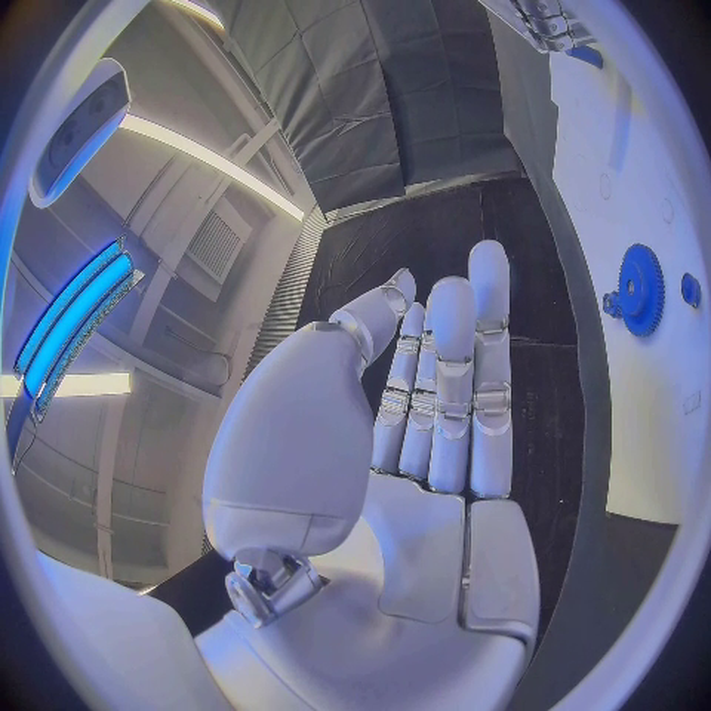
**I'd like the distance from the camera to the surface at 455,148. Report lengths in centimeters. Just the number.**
83

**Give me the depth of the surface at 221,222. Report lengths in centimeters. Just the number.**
161

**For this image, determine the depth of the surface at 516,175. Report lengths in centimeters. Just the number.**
79

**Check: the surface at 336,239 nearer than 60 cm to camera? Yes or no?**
No

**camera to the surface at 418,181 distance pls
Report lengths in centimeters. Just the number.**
104

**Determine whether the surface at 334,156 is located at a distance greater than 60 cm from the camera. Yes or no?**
Yes

